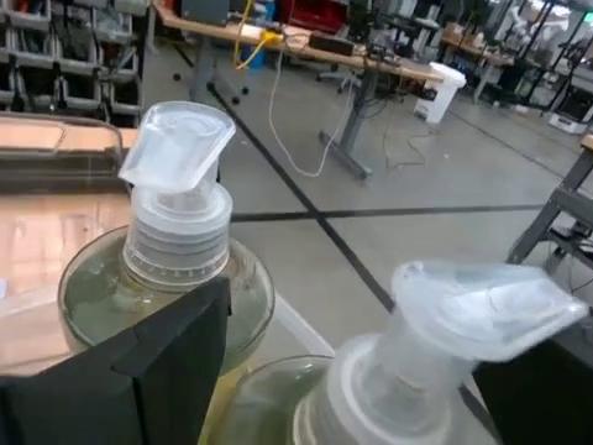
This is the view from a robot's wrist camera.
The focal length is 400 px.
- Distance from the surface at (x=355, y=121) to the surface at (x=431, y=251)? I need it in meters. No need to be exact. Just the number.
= 1.2
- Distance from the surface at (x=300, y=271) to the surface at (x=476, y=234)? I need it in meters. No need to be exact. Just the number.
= 1.4
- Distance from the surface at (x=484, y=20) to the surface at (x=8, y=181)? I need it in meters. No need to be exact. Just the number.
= 5.7
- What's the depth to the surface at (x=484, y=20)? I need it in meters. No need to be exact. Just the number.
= 4.9
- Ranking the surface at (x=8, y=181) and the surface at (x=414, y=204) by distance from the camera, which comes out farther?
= surface at (x=414, y=204)
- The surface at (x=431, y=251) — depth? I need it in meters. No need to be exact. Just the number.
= 2.2
